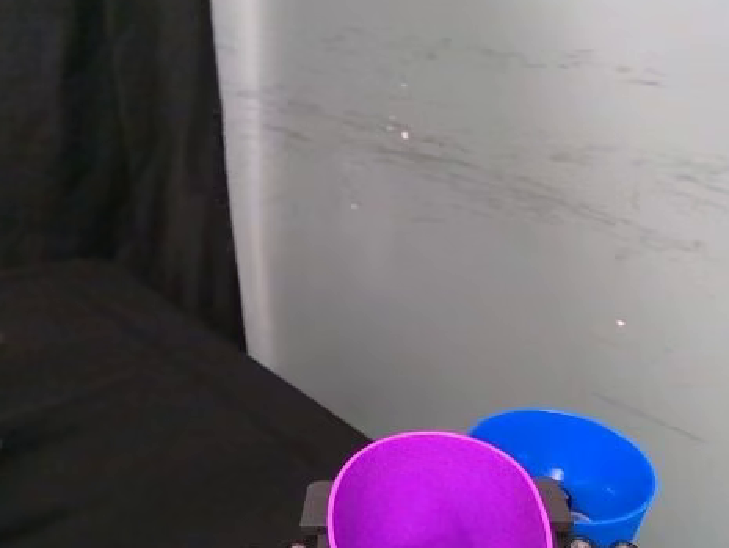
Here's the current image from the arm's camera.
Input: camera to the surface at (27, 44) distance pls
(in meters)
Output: 0.753 m
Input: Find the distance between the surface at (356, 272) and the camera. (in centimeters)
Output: 91.7 cm
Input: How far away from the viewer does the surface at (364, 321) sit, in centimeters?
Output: 92.8 cm
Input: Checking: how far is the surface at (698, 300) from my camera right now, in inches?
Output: 22.4 in
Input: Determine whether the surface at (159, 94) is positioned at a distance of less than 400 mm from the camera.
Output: no
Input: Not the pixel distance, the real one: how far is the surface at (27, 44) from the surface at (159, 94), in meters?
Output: 0.176 m
